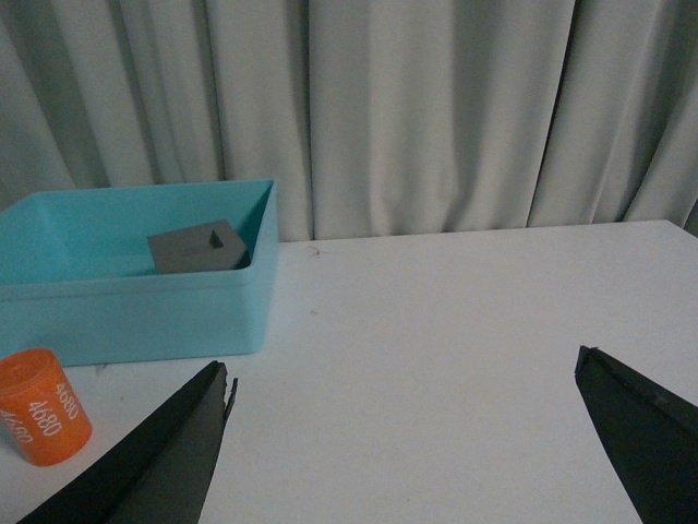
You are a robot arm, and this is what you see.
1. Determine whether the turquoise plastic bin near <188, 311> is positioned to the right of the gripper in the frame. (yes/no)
No
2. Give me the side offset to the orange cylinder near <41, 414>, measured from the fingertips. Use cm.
Left: 22.8 centimetres
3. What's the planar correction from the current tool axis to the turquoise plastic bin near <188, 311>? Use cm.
Left: 15.5 centimetres, down: 16.2 centimetres
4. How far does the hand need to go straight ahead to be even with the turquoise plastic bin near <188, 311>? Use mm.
243 millimetres
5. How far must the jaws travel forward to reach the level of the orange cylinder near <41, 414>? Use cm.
13.7 centimetres
